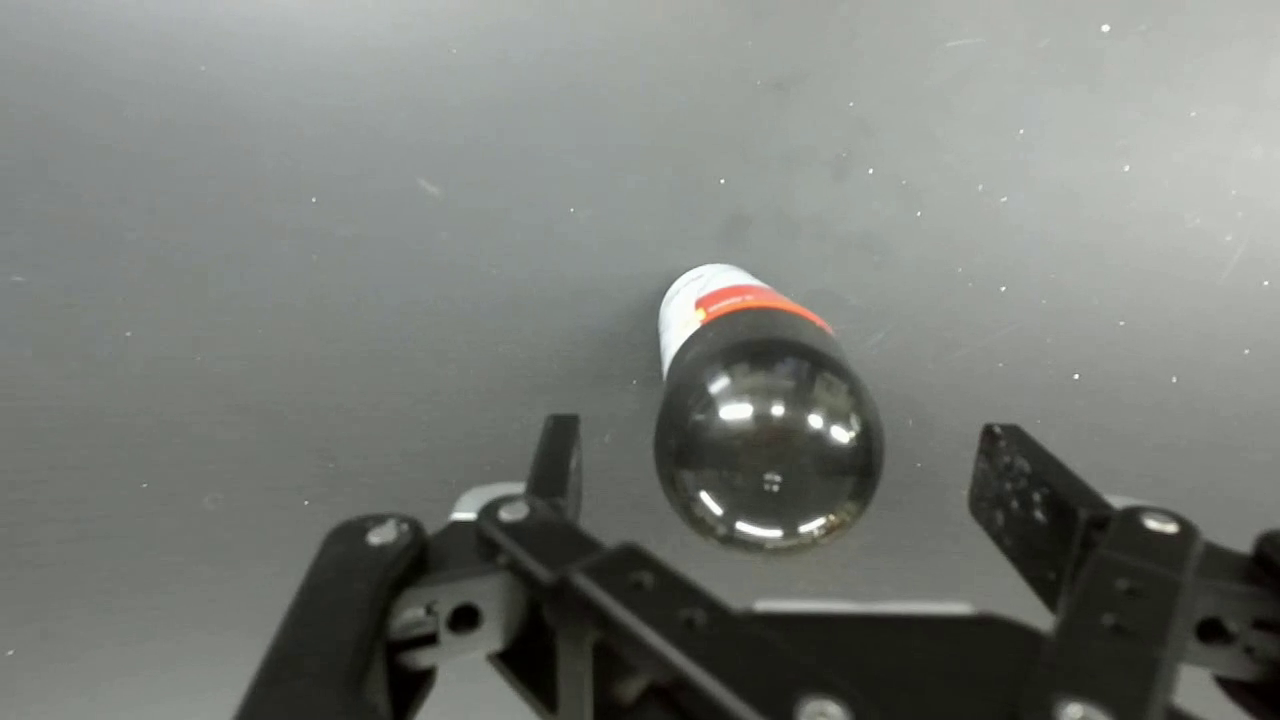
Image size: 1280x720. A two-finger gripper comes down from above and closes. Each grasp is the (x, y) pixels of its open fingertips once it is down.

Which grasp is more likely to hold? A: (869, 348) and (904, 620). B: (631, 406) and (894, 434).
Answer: B

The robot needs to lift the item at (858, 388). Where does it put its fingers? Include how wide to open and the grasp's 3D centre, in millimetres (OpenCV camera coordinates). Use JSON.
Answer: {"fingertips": [[624, 487], [889, 353]], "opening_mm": 83, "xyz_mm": [31, 16, 206]}

